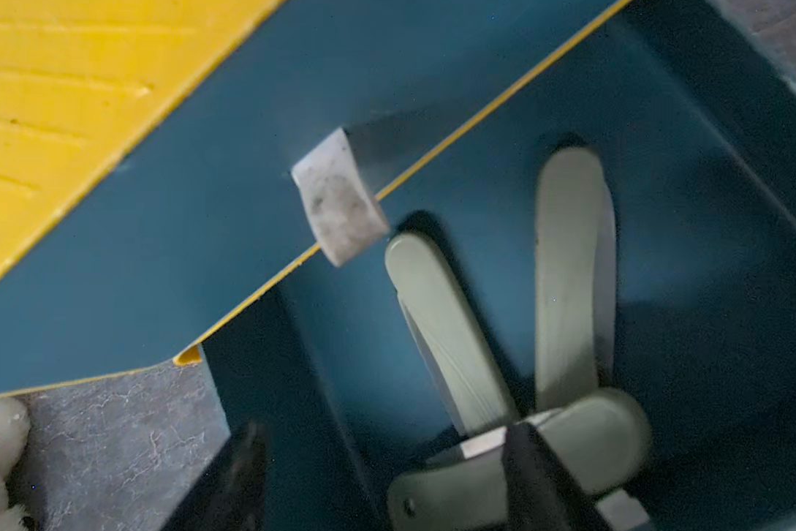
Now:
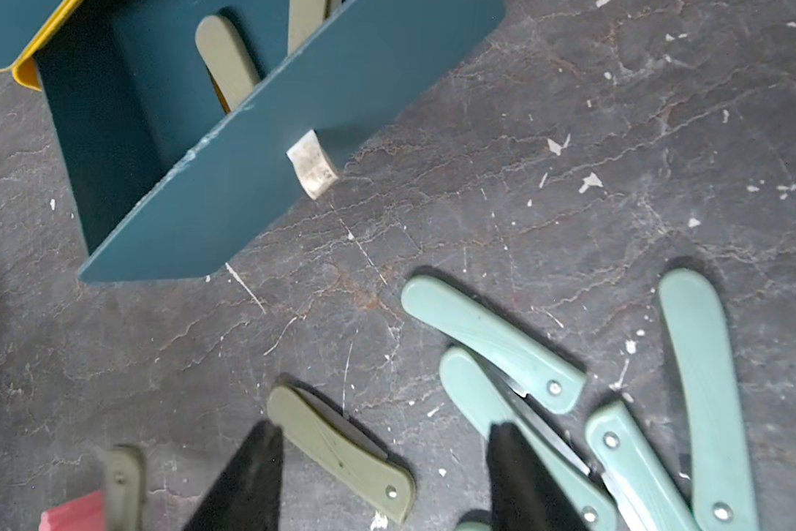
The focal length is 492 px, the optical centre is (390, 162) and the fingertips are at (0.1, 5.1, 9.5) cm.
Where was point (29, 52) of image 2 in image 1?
[198, 341]
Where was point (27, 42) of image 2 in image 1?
[198, 335]
